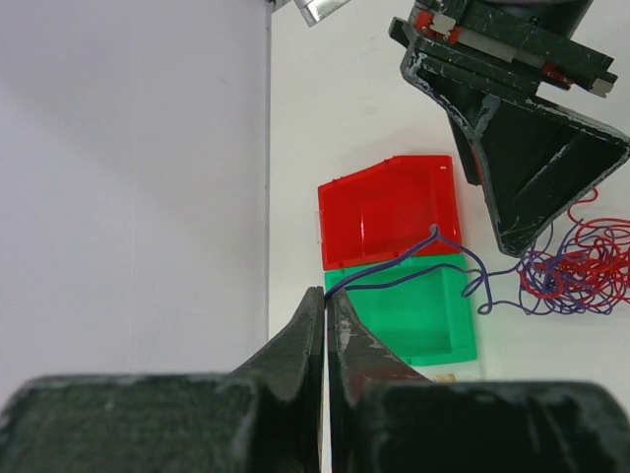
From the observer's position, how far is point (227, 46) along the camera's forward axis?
798 millimetres

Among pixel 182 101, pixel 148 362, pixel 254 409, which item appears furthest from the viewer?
pixel 182 101

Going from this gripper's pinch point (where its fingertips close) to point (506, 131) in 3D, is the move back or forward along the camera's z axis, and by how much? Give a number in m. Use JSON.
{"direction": "forward", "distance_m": 0.031}

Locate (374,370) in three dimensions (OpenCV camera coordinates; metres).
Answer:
(0.011, 0.024, 0.076)

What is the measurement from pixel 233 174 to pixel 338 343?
0.729m

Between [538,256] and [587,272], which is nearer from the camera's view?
[587,272]

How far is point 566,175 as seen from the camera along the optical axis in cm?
18.8

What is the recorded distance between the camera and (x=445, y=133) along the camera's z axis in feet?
1.775

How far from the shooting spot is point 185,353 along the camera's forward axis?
70.1 centimetres

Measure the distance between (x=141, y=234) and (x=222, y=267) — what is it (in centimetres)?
15.3

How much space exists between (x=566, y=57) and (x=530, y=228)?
7.9cm

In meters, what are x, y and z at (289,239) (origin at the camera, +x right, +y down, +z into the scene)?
(-0.043, 0.006, 0.756)

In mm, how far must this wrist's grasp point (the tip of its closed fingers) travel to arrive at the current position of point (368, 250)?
476

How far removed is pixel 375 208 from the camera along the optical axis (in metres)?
0.616

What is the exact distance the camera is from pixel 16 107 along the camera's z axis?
0.572 metres

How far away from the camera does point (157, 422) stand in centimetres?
3.2

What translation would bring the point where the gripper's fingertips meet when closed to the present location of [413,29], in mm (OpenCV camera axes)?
(37, -106, 26)

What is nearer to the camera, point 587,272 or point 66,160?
point 587,272

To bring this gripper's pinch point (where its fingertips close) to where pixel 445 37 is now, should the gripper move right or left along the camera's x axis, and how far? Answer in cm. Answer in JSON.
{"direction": "right", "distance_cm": 4.9}

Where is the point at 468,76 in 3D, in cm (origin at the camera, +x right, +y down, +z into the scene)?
(5.8, -6.1, 15.9)

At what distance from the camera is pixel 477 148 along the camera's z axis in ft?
0.597

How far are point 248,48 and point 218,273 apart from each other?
17.25 inches

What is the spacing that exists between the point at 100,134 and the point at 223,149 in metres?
0.207

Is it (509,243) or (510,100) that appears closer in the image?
(510,100)

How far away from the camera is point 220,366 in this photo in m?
0.739

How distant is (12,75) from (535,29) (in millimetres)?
644

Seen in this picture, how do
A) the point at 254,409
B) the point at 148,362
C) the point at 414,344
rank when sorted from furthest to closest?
the point at 148,362 → the point at 414,344 → the point at 254,409
